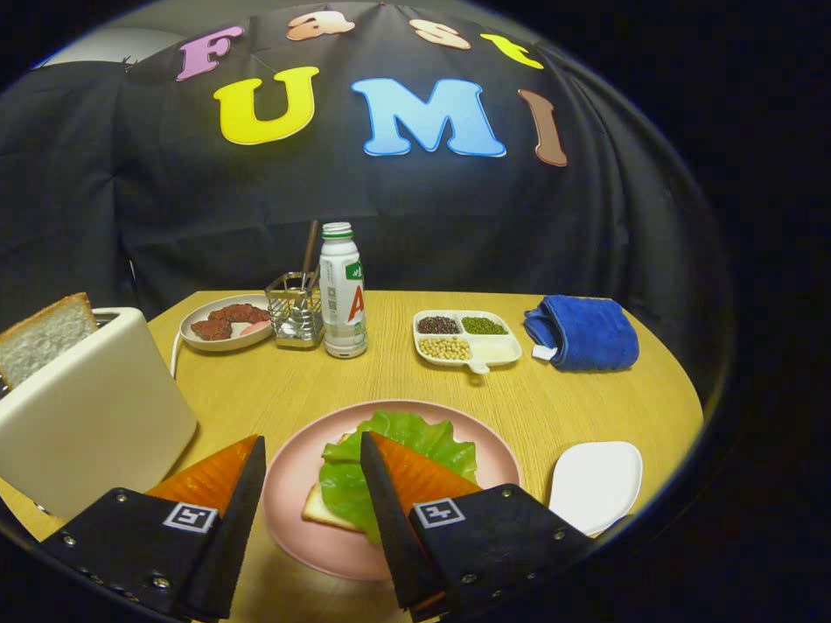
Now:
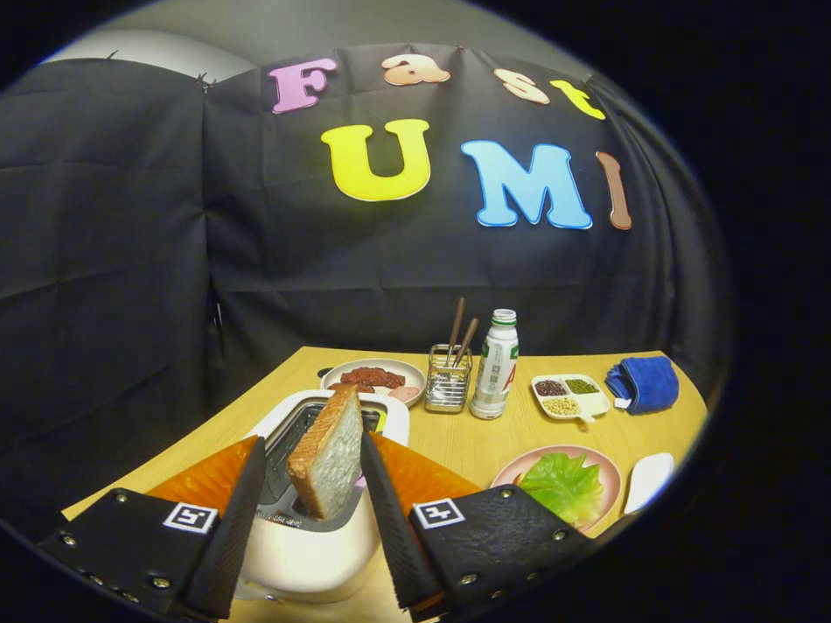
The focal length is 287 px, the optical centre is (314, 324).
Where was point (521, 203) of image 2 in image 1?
[416, 132]
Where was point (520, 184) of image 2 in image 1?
[416, 114]
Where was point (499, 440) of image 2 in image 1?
[346, 384]
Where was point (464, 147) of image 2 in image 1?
[355, 85]
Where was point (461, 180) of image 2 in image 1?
[351, 116]
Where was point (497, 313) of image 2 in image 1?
[328, 226]
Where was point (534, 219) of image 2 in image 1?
[430, 146]
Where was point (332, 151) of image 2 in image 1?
[222, 105]
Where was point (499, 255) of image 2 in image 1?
[389, 185]
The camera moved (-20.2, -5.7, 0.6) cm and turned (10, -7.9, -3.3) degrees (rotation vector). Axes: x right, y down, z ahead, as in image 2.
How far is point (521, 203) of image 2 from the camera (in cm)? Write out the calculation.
Match in image 1: (416, 132)
Lens distortion: too large to triangulate
Estimated depth ≈ 56.2 cm
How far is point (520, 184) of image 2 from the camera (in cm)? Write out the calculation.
Match in image 1: (416, 114)
Lens distortion: too large to triangulate
Estimated depth ≈ 54.3 cm
